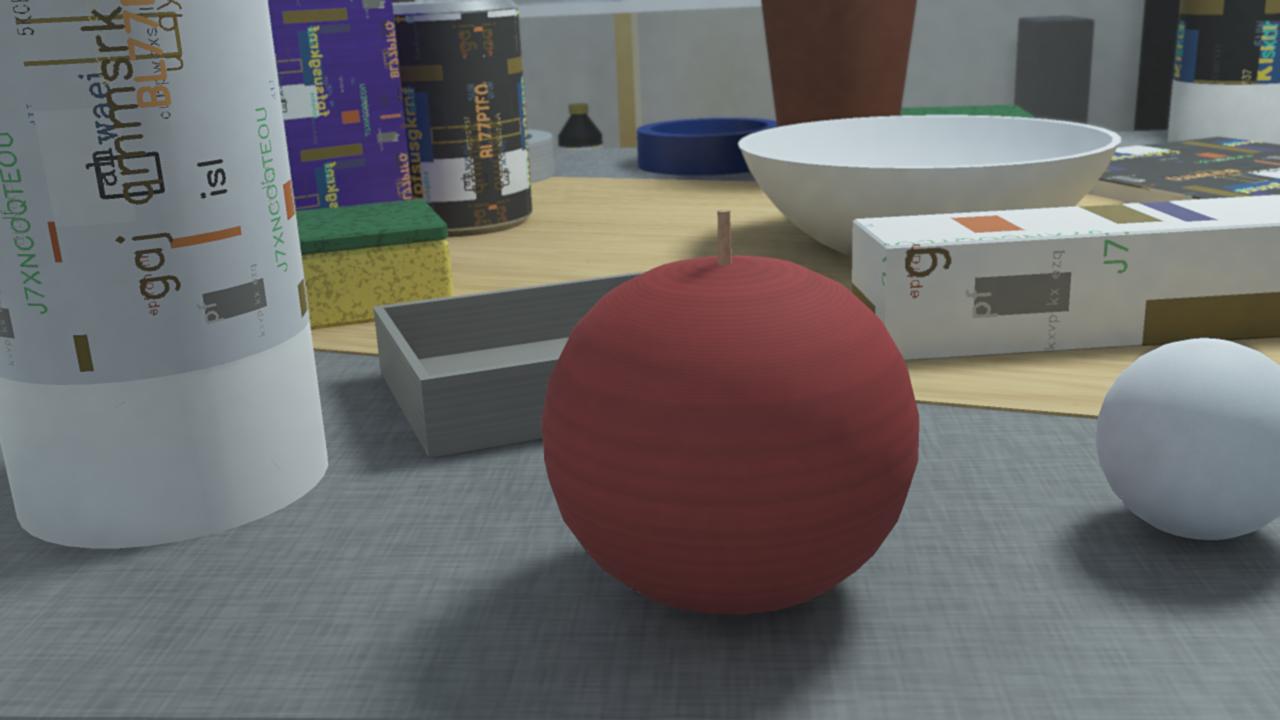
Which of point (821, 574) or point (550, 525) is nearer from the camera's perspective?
point (821, 574)

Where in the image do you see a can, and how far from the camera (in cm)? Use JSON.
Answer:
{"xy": [465, 112], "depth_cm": 56.7}

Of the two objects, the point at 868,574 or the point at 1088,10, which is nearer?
the point at 868,574

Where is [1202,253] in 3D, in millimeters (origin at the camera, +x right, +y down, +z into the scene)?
(175, -33, 372)

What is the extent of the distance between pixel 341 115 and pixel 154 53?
25.6 centimetres

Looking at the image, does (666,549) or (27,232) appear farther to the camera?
(27,232)

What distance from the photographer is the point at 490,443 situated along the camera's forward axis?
1.058 feet

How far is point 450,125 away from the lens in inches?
22.31

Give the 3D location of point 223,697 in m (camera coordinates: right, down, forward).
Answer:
(-0.075, 0.061, 0.216)

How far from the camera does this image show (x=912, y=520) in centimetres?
27.2

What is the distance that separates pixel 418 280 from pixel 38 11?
0.21 m

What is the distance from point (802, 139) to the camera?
1.868 feet

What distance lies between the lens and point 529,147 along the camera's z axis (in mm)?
723

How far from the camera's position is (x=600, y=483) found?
21.1 cm

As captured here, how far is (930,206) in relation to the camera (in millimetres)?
450

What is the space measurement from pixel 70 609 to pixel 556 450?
0.11m

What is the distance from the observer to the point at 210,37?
0.848 feet

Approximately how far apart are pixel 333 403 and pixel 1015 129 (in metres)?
0.35
